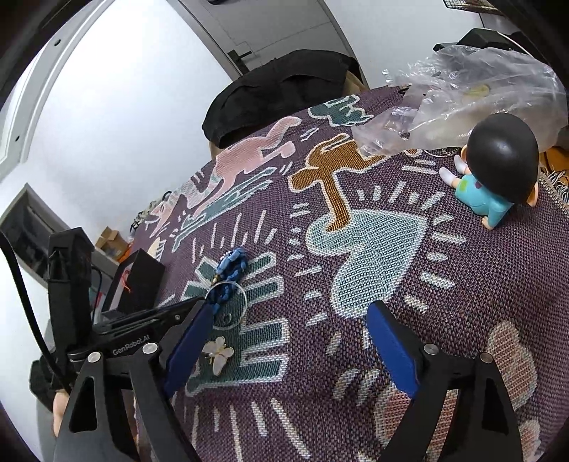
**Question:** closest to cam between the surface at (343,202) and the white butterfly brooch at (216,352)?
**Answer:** The white butterfly brooch at (216,352)

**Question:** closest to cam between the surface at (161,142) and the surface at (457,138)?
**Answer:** The surface at (457,138)

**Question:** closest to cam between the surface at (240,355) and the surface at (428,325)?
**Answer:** The surface at (428,325)

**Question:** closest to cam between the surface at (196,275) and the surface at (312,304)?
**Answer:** The surface at (312,304)

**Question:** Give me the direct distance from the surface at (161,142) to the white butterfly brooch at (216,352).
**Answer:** Roughly 185.6cm

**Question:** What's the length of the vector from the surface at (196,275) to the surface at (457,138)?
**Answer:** Roughly 33.8cm

